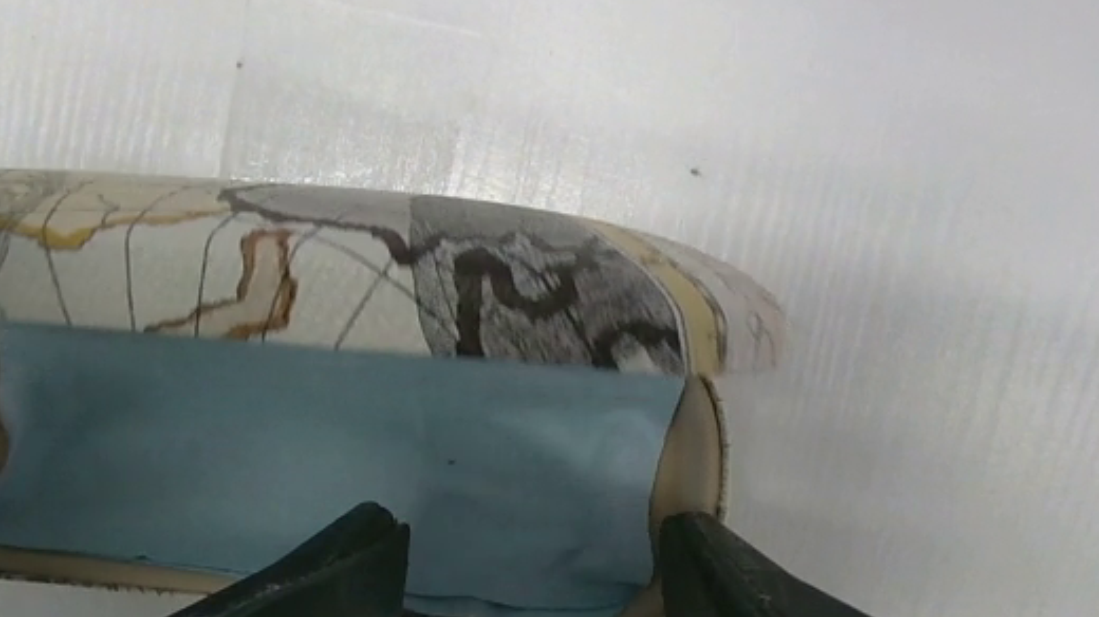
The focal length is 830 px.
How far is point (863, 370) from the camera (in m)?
0.170
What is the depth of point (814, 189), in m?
0.166
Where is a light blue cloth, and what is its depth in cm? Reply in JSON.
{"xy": [161, 451], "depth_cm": 16.7}
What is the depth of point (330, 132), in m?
0.170
